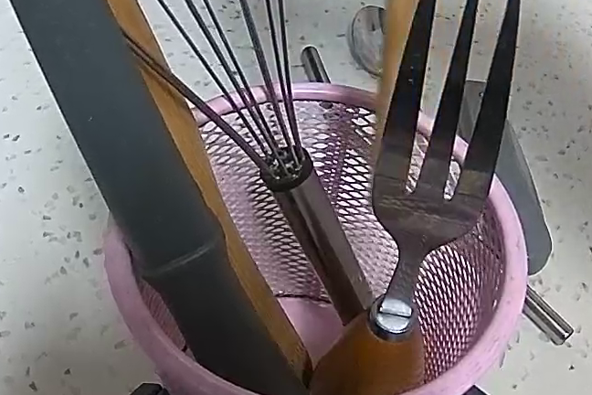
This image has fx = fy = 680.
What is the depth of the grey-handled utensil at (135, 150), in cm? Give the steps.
Real span ≈ 1.5 cm
Edge pixels: (92, 172), (168, 134)
Apparent span = √((168 − 92)² + (172 − 134)²) = 85 px
Distance = focal length × real span / apparent span = 680 × 1.5 / 85 = 12.0 cm
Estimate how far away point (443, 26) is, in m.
0.347
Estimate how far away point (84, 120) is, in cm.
11.0
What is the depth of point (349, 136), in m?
0.177
